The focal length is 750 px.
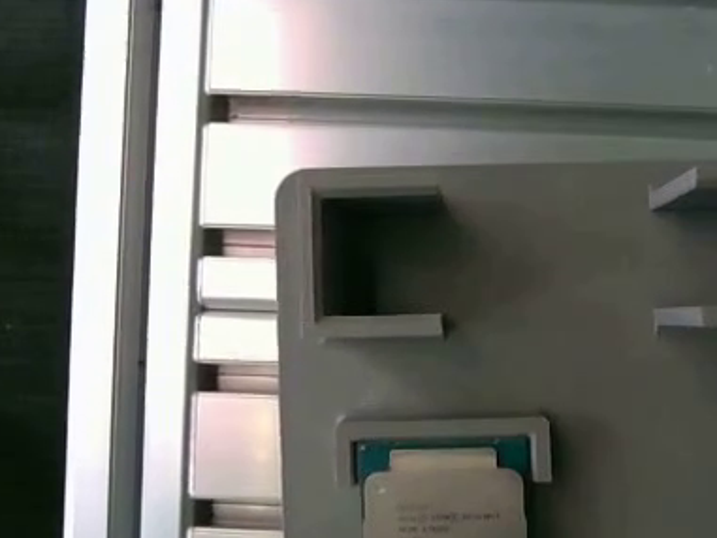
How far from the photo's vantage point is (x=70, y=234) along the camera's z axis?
1126mm

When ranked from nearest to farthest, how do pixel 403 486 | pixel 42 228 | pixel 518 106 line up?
pixel 403 486 < pixel 518 106 < pixel 42 228

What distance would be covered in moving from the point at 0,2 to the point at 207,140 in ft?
3.609

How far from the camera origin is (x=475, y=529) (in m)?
0.191

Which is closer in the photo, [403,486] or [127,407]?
[403,486]

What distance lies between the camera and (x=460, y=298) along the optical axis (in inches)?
8.29

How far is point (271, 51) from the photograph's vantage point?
0.227 meters

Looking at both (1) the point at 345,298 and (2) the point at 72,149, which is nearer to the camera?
(1) the point at 345,298

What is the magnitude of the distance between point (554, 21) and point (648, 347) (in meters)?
0.100

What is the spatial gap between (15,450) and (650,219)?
3.637ft

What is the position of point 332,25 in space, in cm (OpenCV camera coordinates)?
(-0.7, -7.2, 22.5)

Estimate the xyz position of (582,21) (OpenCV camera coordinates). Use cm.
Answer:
(6.6, -7.3, 21.6)

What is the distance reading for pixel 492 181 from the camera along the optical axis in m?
0.211

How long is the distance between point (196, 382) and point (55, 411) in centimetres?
97.9

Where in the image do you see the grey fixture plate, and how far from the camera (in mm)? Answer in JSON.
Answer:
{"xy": [659, 458], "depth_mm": 201}

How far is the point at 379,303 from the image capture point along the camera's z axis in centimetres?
21.3

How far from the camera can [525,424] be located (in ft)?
0.639

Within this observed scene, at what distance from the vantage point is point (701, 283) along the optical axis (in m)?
0.202
